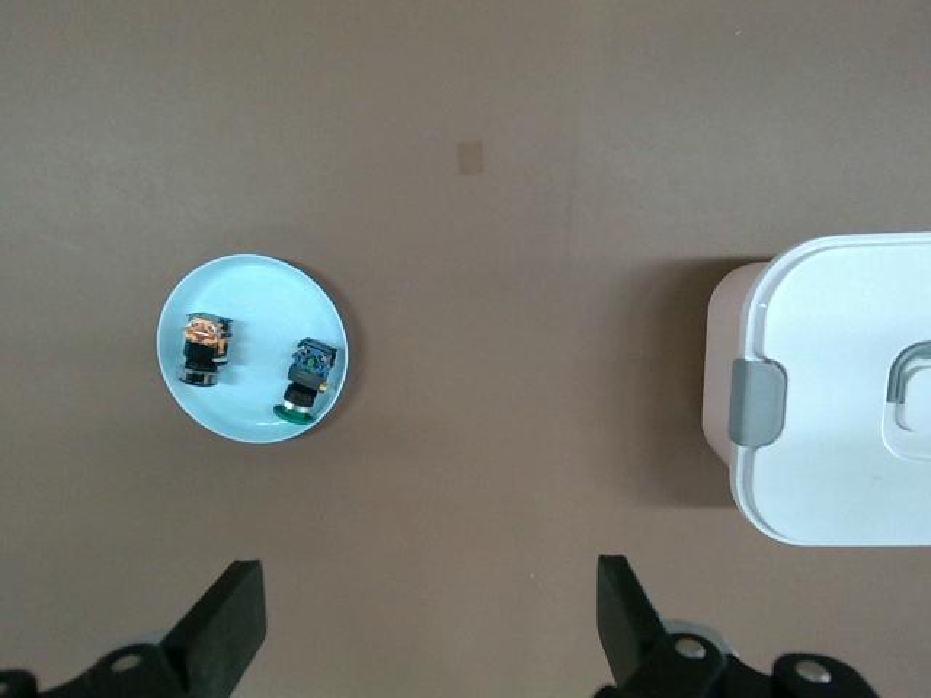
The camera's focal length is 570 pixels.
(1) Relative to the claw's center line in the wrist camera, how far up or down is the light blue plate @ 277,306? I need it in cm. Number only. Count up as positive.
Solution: 7.6
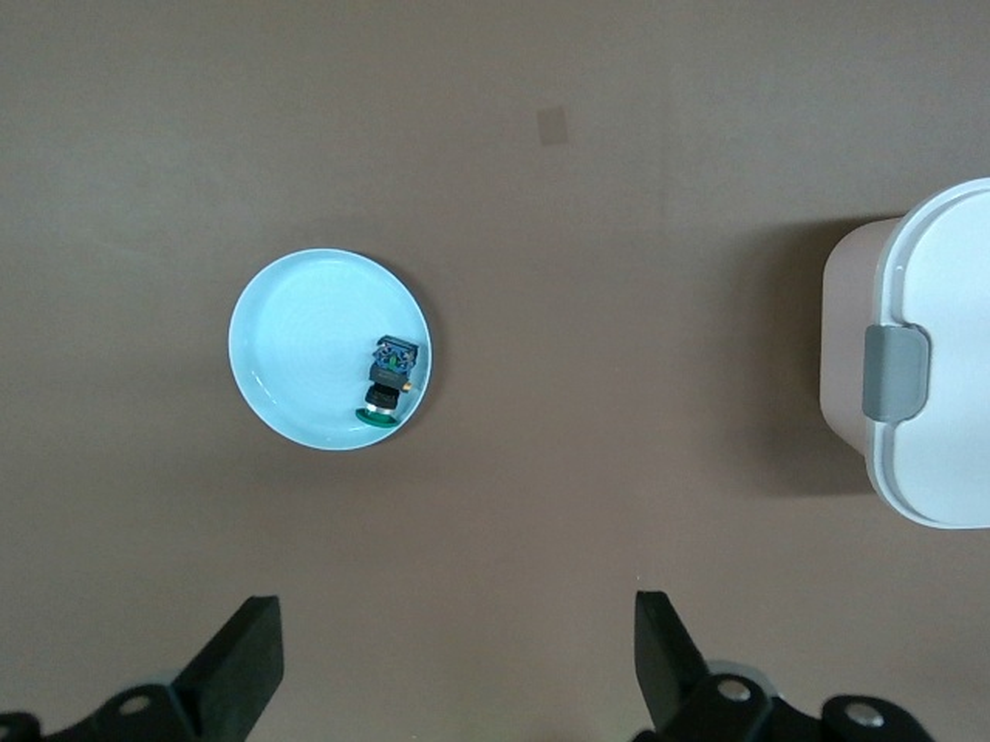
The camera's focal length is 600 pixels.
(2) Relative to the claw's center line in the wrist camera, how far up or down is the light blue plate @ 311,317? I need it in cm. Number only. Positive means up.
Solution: 8.3
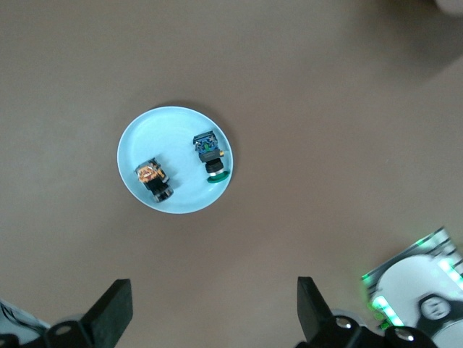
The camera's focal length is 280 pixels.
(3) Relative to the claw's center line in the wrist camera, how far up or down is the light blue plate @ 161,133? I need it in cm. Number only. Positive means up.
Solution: 10.6
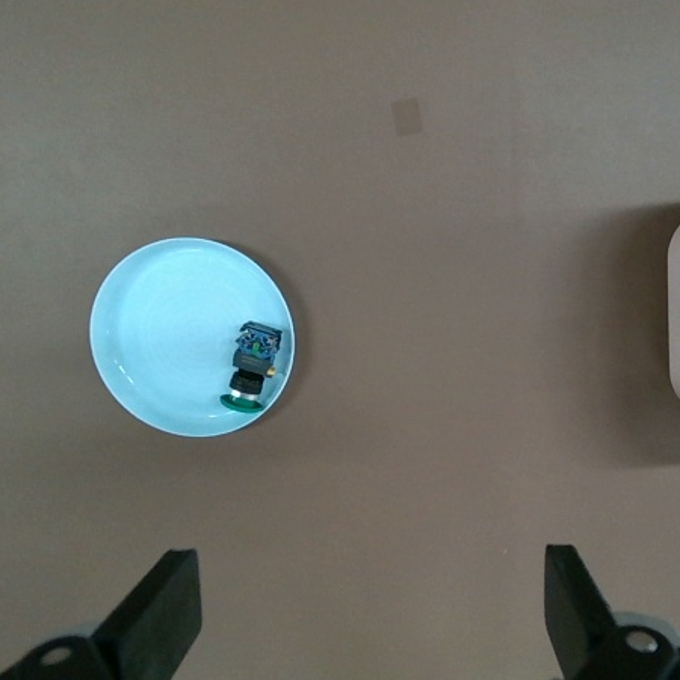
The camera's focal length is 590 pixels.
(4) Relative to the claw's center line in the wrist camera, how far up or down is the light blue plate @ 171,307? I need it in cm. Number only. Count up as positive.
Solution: 5.5
